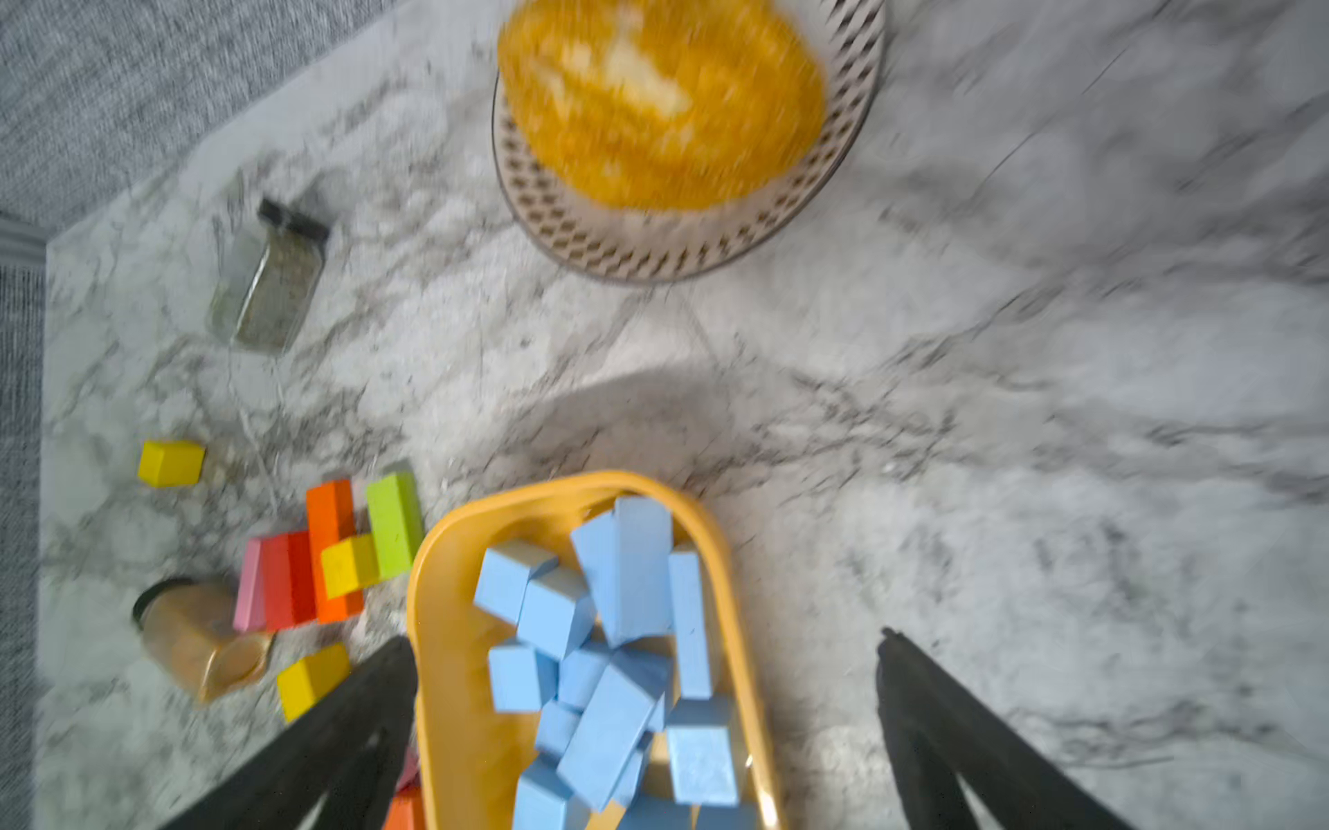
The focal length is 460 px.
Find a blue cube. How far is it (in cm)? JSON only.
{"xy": [708, 750], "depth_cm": 20.6}
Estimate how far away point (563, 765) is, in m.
0.23
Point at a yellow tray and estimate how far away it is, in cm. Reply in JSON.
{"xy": [477, 745], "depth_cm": 25.1}
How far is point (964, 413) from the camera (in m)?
0.21
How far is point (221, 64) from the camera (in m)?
0.42
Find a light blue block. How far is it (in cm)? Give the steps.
Location: (556, 624)
Opposite edges: (525, 595), (591, 628)
Apparent span = √((591 - 525)² + (628 - 595)²) = 74 px
Physical span ≈ 3.9 cm
Depth = focal length · physical span / apparent span = 460 · 3.9 / 74 = 24.2 cm
